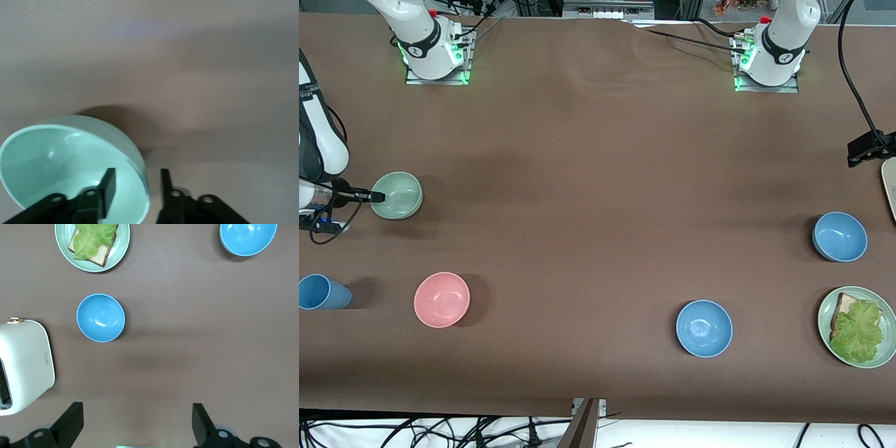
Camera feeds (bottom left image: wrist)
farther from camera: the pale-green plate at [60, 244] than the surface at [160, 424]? No
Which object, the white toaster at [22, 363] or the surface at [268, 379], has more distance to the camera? I'd go with the surface at [268, 379].
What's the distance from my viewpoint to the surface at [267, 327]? Around 54.9 cm.
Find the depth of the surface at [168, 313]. The depth is 55.2 cm.
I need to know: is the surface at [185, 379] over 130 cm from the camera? No
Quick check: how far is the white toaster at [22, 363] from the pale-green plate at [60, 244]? That's roughly 32.9 cm.
